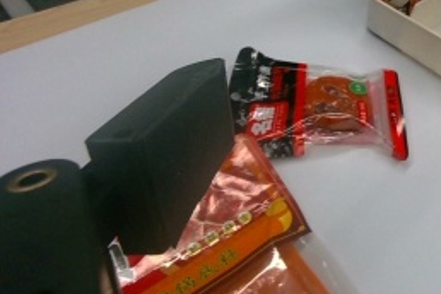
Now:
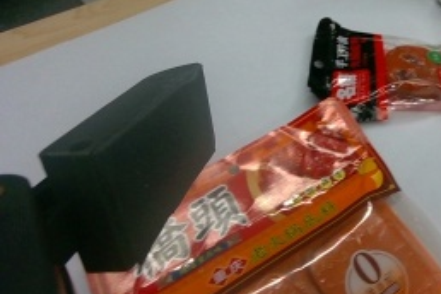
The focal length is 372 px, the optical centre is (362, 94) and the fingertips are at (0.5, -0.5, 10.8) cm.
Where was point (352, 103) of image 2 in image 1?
[266, 139]
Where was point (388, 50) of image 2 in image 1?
[310, 81]
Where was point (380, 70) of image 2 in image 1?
[299, 103]
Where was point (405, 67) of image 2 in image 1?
[326, 99]
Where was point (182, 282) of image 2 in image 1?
out of view
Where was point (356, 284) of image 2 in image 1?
out of view
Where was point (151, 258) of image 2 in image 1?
out of view
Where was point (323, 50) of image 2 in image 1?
[242, 81]
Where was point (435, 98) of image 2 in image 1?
[354, 131]
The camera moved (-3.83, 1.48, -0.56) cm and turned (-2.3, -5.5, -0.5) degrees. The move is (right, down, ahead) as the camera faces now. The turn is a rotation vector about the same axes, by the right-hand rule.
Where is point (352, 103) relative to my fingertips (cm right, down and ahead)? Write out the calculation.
Same point in image 1: (266, 139)
Lens distortion: small
With the camera's turn undone = (266, 139) rotated by (2.3, 5.5, 0.5) degrees = (303, 123)
Parallax in x = 303 − 352 = -49 px
Pixels from centre = 303 − 362 = -59 px
Depth = (focal length × move right − pixels from centre × move ahead) ÷ parallax = (372 × (-3.83) − (-59) × (-0.56)) ÷ (-49) = (-1424.76 − 33.04) ÷ (-49) = -1457.8 ÷ (-49) = 29.8 cm
Right of the camera = (x − centre x) × depth ÷ focal length = (352 − 362) × 29.8 ÷ 372 = -0.8 cm
Down from the camera = (y − centre y) × depth ÷ focal length = (103 − 94) × 29.8 ÷ 372 = 0.7 cm
Offset = (right, down, depth) − fingertips = (-0.8, 0.7, 29.8) − (0.5, -0.5, 10.8) = (-1.3, 1.2, 19.0) cm
Between the fingers? no
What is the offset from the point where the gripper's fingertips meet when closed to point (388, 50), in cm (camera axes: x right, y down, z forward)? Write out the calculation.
Same point in image 1: (310, 81)
Lens distortion: small
With the camera's turn undone = (310, 81) rotated by (2.3, 5.5, 0.5) degrees = (346, 66)
Parallax in x = 346 − 388 = -42 px
Pixels from centre = 346 − 362 = -16 px
Depth = (focal length × move right − pixels from centre × move ahead) ÷ parallax = (372 × (-3.83) − (-16) × (-0.56)) ÷ (-42) = (-1424.76 − 8.96) ÷ (-42) = -1433.72 ÷ (-42) = 34.1 cm
Right of the camera = (x − centre x) × depth ÷ focal length = (388 − 362) × 34.1 ÷ 372 = 2.4 cm
Down from the camera = (y − centre y) × depth ÷ focal length = (50 − 94) × 34.1 ÷ 372 = -4.0 cm
Offset = (right, down, depth) − fingertips = (2.4, -4.0, 34.1) − (0.5, -0.5, 10.8) = (1.9, -3.5, 23.3) cm
Between the fingers? no
